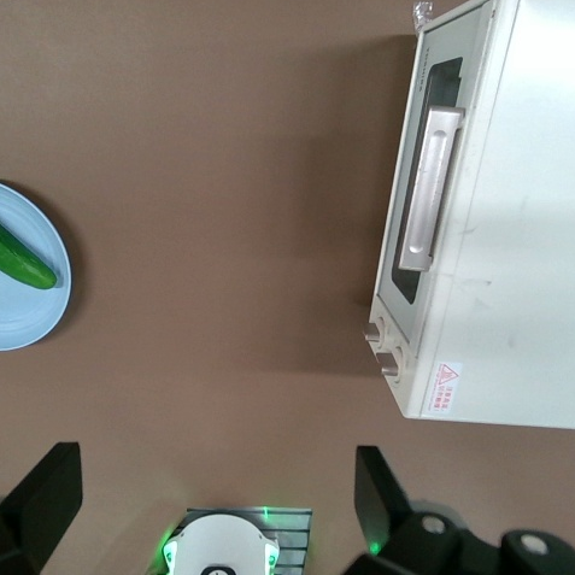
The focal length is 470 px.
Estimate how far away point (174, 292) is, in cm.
60.8
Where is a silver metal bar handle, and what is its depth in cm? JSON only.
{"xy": [445, 119], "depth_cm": 35.8}
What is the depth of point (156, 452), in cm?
69.8
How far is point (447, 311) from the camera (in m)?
0.394
